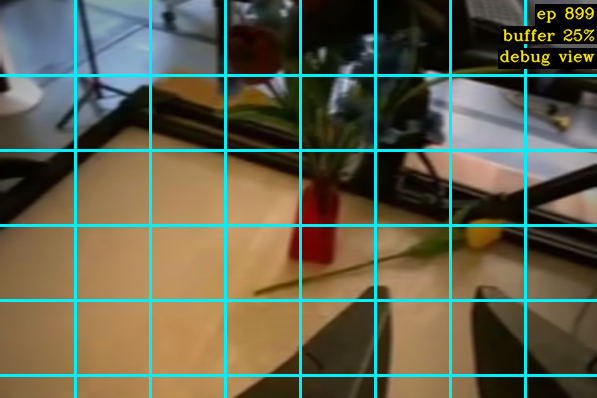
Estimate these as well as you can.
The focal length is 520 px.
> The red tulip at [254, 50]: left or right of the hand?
left
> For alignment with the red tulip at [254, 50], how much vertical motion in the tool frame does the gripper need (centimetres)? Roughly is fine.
up 5
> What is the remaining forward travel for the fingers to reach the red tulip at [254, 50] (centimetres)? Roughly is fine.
27
